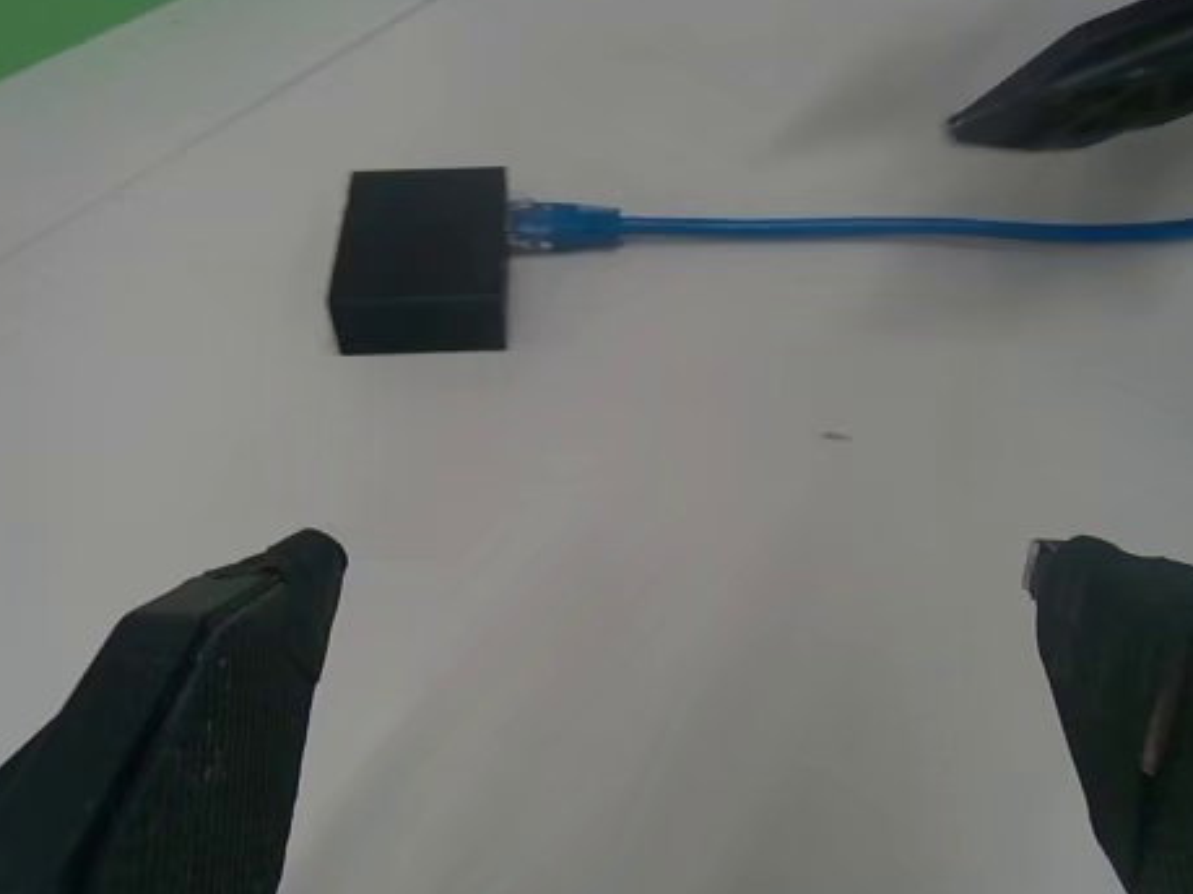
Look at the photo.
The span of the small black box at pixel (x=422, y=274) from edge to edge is 4 centimeters.
